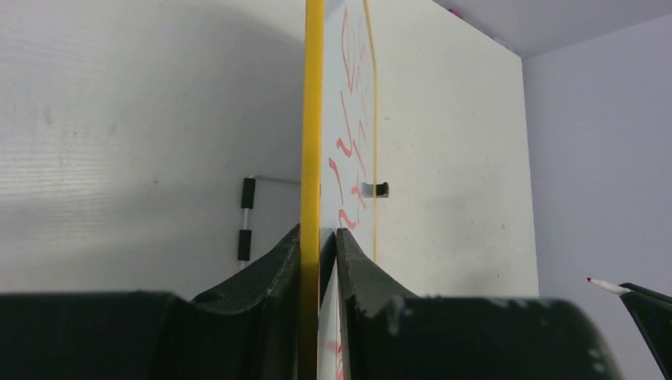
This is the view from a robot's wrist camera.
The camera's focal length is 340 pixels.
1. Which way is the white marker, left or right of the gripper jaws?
Right.
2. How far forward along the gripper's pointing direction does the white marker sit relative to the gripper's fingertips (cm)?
~5.8 centimeters.
